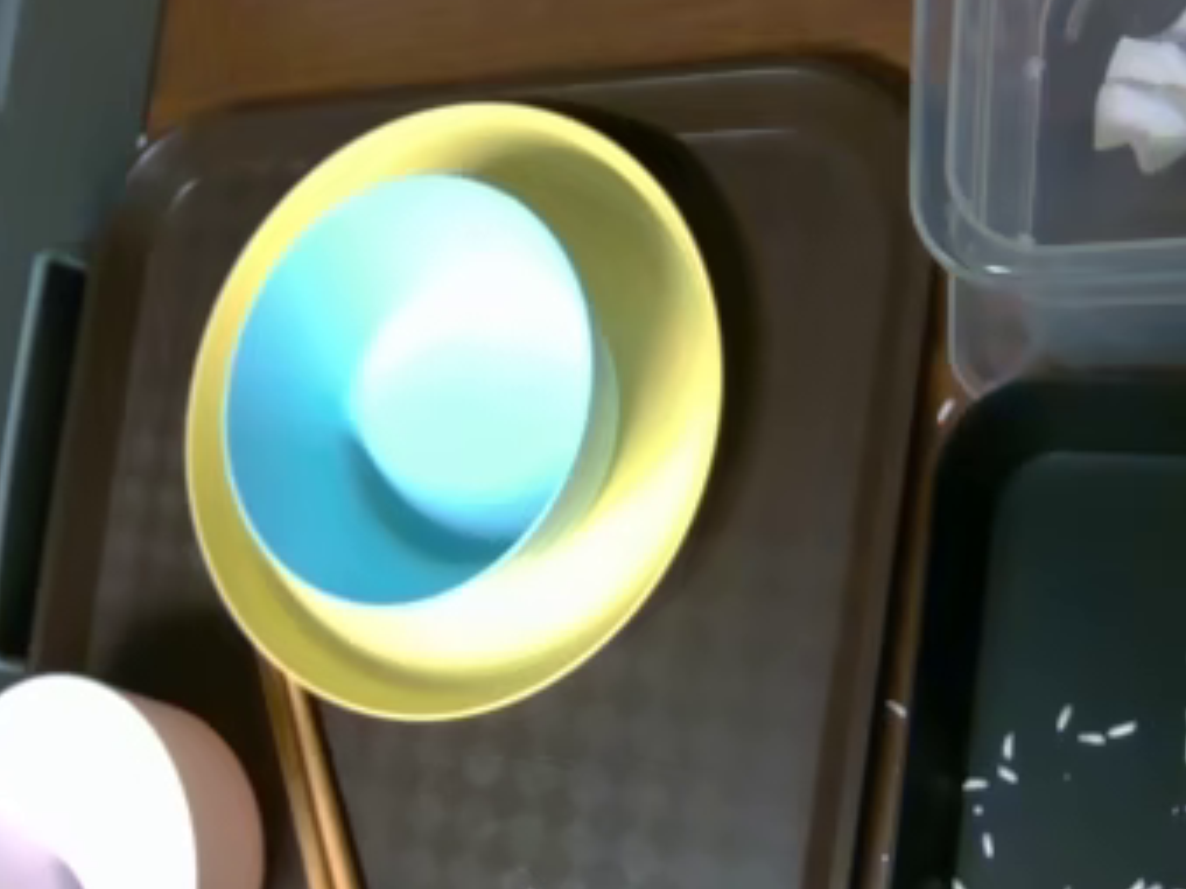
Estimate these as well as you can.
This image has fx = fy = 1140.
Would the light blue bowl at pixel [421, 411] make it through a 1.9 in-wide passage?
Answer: no
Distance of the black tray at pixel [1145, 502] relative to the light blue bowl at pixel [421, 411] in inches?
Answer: ~8.1 in
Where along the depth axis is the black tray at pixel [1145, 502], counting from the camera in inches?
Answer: ~10.7 in
